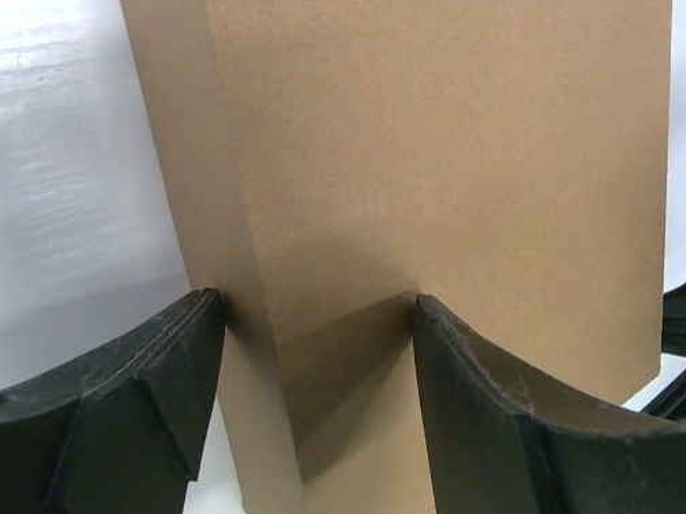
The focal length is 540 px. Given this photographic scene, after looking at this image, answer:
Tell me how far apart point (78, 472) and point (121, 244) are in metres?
0.090

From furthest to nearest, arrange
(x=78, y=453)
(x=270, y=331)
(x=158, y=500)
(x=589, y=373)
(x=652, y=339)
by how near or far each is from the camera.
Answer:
(x=652, y=339), (x=589, y=373), (x=270, y=331), (x=158, y=500), (x=78, y=453)

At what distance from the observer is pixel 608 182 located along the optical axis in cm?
19.2

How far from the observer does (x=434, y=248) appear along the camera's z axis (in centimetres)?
14.5

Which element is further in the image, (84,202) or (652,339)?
(652,339)

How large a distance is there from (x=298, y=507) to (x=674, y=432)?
0.122 m

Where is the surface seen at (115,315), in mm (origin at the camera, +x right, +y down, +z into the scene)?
(-65, 17, 150)

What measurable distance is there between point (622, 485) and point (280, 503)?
0.126m

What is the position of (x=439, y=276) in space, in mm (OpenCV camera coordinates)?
(26, 5, 148)

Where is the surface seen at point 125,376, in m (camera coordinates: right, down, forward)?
(-0.035, 0.019, 0.085)

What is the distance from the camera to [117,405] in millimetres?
79

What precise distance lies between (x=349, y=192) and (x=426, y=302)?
3.3 centimetres

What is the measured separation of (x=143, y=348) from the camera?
3.87 inches

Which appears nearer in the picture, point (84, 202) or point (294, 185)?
point (294, 185)

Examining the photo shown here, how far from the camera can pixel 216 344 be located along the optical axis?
137 mm

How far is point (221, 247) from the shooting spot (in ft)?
0.425

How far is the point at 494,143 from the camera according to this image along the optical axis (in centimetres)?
15.3

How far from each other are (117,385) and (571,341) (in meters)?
0.164

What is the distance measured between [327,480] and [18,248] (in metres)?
0.099

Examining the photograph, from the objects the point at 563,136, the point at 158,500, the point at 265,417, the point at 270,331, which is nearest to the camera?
the point at 158,500

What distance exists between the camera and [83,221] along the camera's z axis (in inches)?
5.49

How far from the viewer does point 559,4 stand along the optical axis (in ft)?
0.516
